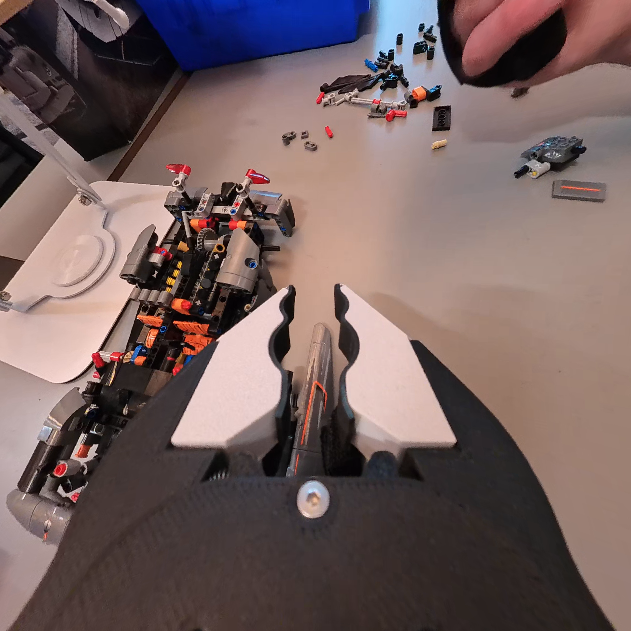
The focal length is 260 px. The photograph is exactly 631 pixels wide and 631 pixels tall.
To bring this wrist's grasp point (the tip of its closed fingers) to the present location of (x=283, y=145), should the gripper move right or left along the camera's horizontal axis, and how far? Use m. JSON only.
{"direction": "left", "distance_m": 0.036}

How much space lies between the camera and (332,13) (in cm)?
32.0

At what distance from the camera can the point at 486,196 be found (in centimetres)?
22.0

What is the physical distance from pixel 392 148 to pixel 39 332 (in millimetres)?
388

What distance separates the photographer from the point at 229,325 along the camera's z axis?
207mm

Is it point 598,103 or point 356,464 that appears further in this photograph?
point 598,103

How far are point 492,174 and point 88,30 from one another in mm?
461

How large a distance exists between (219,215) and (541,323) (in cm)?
26.4

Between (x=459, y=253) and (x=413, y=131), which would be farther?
(x=413, y=131)

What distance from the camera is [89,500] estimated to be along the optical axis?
0.173 ft

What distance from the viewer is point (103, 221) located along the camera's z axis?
29.5cm

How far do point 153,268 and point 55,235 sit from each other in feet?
0.661

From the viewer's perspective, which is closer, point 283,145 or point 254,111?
point 283,145

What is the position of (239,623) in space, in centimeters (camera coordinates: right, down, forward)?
(-1.0, 4.3, 3.7)

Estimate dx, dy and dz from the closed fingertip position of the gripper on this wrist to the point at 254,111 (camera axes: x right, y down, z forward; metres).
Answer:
(-0.077, -0.241, 0.181)

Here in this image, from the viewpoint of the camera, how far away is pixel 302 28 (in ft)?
1.106

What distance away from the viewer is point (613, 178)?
202 millimetres

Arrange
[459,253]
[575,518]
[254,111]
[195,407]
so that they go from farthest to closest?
1. [254,111]
2. [459,253]
3. [575,518]
4. [195,407]

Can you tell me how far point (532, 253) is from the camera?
0.634 feet

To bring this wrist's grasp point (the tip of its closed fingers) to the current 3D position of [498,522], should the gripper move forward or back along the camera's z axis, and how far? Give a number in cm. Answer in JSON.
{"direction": "back", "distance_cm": 10.2}

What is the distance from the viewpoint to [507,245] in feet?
0.655

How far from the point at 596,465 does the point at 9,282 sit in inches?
20.77

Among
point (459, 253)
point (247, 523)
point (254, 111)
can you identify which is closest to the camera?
point (247, 523)

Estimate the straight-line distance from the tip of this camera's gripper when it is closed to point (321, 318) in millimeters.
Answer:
59

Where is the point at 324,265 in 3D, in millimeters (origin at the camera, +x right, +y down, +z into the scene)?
(8, -43, 225)

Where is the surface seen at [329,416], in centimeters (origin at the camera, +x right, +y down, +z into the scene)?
(0.9, 6.7, 17.4)

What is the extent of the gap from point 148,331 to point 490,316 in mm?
265
